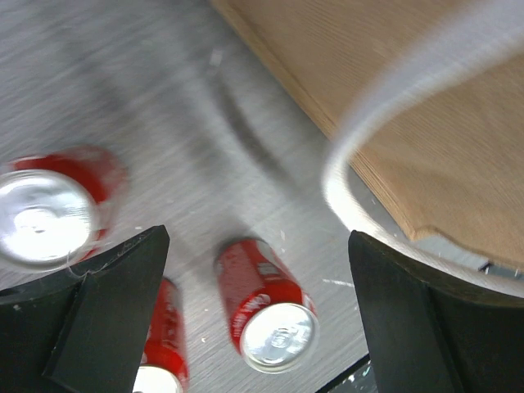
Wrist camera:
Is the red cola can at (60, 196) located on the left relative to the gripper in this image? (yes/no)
yes
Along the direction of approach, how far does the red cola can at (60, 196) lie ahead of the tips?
0.018 meters
